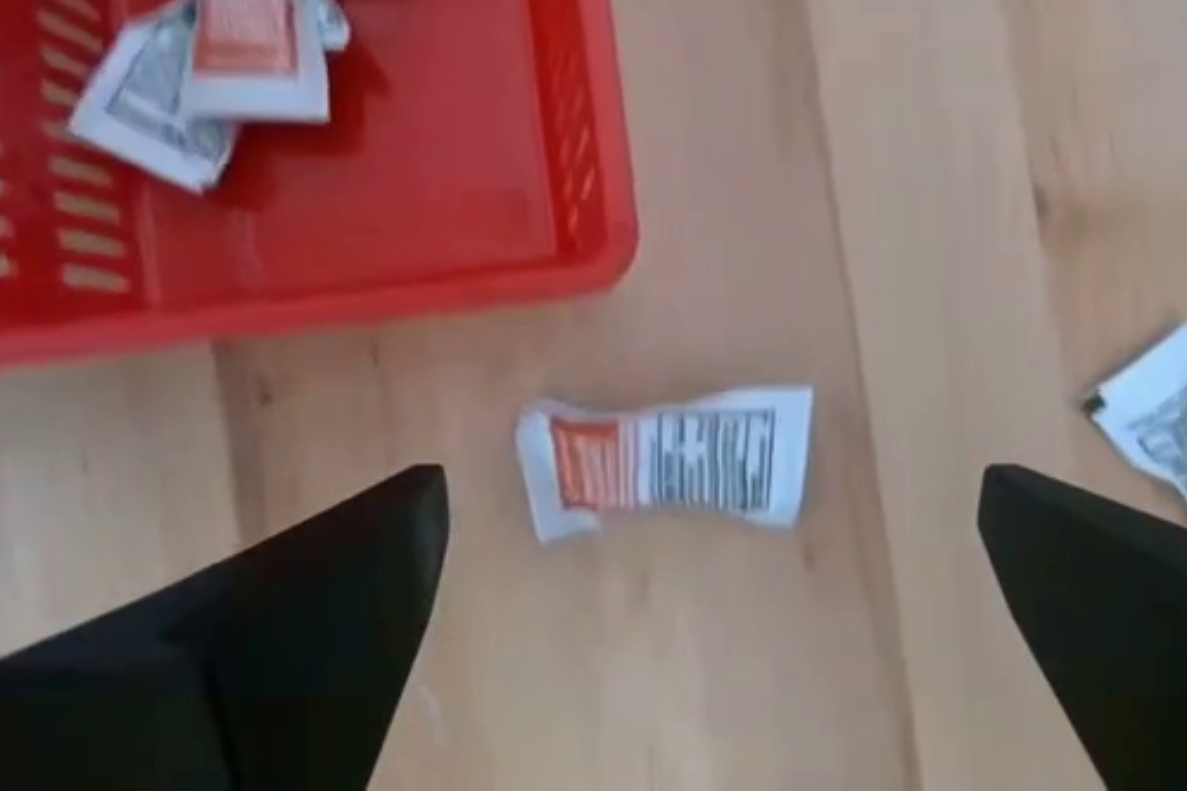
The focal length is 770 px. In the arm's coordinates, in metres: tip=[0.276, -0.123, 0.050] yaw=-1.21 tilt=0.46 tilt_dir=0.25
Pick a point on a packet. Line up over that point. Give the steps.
Packet: at (665, 459)
Going straight down, the gripper lands at: (689, 489)
Offset right in the picture ≈ -0.005 m
Offset up in the picture ≈ 0.006 m
Picture right, in the arm's axes = (cos(yaw), sin(yaw)) = (cos(-1.21), sin(-1.21)) = (0.353, -0.936)
Picture up, in the arm's axes = (-sin(yaw), cos(yaw)) = (0.936, 0.353)
Move = offset right × picture right + offset up × picture up = -0.005 × (0.353, -0.936) + 0.006 × (0.936, 0.353) = (0.004, 0.007) m
New position = tip + move = (0.276, -0.123) + (0.004, 0.007) = (0.280, -0.116) m
Distance to move = √(0.004² + 0.007²) = 0.008 m
Lined up before the move (within 0.02 m)? 0.008 < 0.02, so yes
